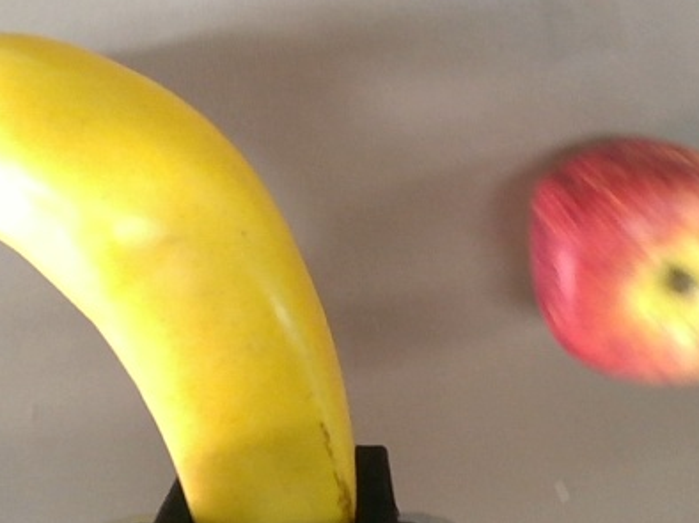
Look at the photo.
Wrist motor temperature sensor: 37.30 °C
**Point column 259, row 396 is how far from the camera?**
12.0 cm

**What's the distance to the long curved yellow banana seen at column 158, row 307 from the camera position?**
11.2 cm

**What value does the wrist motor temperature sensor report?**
The wrist motor temperature sensor reports 37.30 °C.

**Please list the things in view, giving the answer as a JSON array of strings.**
["banana", "apple", "black gripper fingers", "grey surface"]

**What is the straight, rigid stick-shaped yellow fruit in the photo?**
It is a banana, but it is curved.

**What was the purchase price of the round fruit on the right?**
The price of that fruit cannot be determined from the photo.

